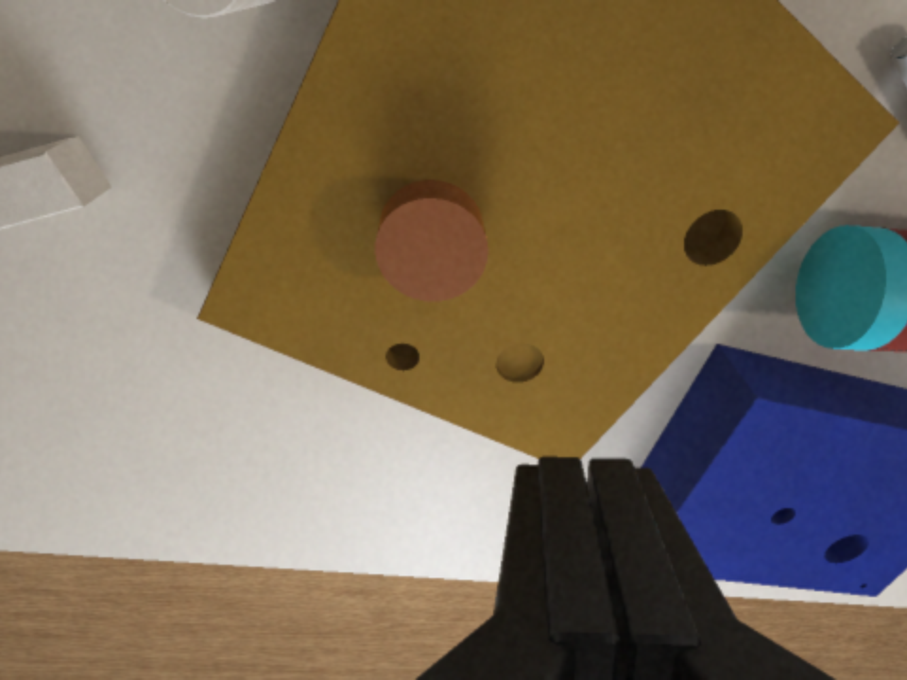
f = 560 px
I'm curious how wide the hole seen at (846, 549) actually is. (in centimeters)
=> 2.7
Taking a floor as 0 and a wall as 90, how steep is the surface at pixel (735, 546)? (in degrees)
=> 0
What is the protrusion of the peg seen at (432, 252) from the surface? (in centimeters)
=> 2.0
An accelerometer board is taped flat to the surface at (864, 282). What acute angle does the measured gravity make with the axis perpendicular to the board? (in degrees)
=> 90
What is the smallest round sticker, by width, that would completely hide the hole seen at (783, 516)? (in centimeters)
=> 1.4
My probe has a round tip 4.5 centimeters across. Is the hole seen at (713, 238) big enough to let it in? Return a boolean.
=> False
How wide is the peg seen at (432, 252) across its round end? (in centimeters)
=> 4.1
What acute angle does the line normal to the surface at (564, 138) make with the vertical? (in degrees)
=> 0
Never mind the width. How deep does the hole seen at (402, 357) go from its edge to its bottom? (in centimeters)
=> 1.2
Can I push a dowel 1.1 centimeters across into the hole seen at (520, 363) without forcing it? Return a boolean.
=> True
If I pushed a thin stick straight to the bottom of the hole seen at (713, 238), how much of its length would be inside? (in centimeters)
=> 1.7
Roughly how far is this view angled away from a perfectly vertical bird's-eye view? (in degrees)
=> 34
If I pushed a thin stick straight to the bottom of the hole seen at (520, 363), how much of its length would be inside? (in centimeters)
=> 0.4
